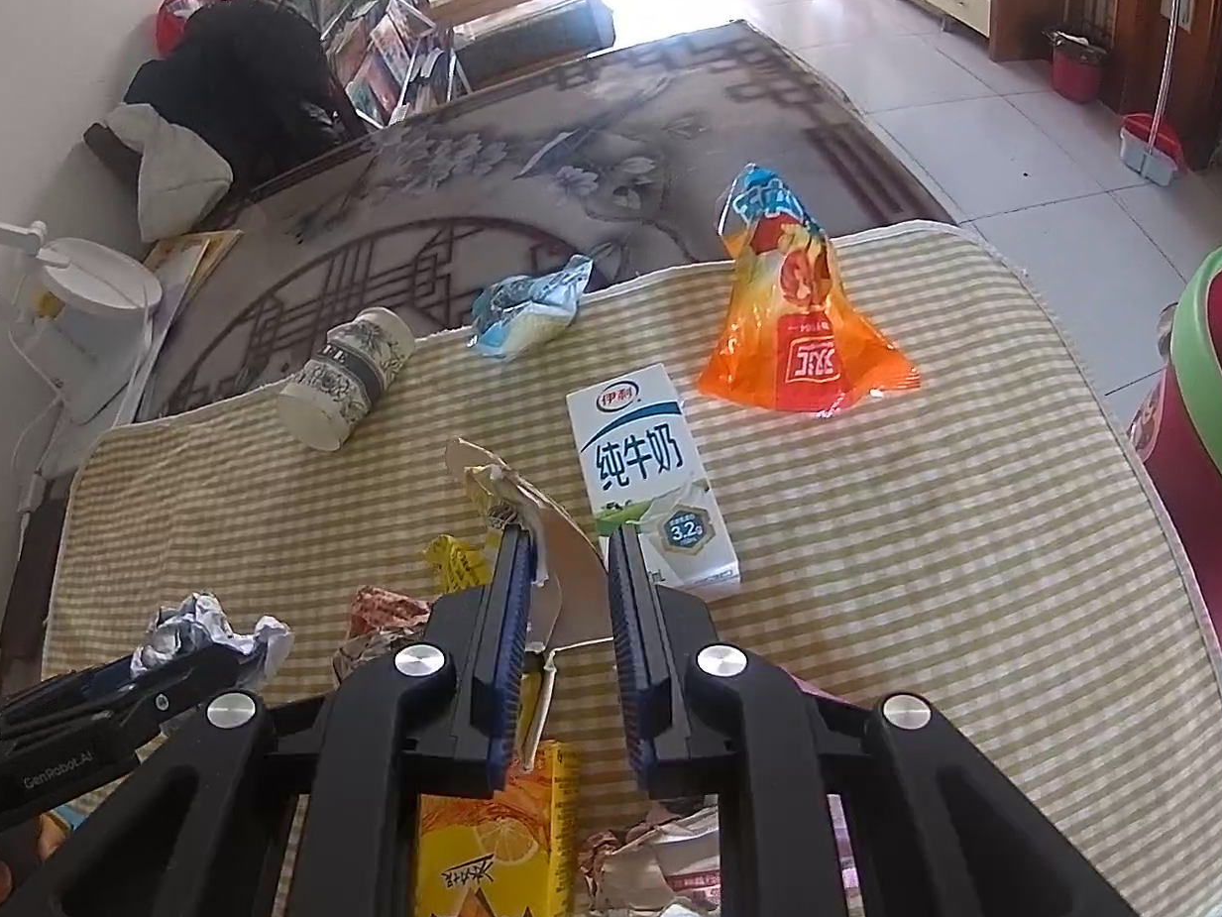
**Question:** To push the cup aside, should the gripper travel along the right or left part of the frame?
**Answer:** left

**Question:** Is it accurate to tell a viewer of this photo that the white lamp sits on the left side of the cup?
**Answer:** yes

